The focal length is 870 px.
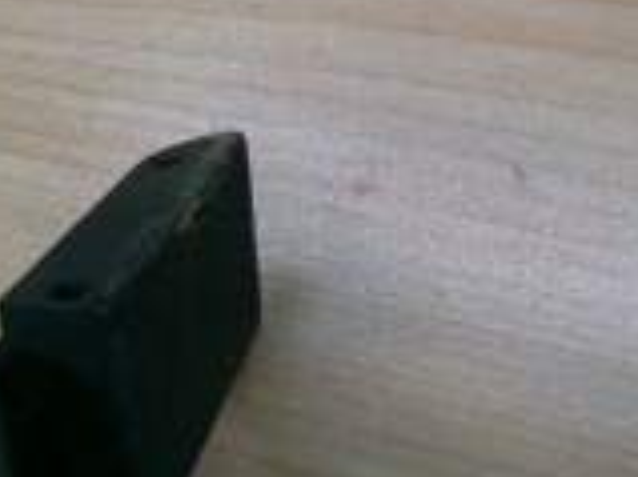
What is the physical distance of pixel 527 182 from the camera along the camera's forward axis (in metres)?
0.110

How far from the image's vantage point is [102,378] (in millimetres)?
66

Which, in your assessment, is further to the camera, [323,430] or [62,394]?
[323,430]

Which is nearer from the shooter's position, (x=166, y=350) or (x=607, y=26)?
(x=166, y=350)

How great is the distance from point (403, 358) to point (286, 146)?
3.3 centimetres

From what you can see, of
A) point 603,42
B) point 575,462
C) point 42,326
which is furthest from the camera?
point 603,42

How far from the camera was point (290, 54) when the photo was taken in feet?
0.405

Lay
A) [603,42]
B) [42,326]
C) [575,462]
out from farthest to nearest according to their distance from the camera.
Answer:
[603,42]
[575,462]
[42,326]

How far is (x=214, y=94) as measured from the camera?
4.82 inches

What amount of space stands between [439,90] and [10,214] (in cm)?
5.8

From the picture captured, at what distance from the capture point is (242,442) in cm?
10.3

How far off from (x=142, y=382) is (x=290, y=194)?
4.9 cm

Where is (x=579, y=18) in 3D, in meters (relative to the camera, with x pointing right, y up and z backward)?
(0.037, 0.032, -0.119)

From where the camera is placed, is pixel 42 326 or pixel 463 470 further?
pixel 463 470

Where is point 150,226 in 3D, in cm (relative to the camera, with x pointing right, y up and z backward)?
(-1.3, 0.1, -7.5)

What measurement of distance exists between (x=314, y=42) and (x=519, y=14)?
1.16 inches

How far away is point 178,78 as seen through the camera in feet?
0.409

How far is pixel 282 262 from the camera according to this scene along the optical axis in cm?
11.1

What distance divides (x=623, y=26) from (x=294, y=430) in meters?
0.071

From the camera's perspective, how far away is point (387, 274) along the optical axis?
0.355 feet

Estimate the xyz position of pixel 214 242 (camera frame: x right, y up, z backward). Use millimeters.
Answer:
(-9, 0, -83)

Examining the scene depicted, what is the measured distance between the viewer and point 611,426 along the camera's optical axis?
9.7cm

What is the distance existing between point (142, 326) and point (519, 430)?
48 mm
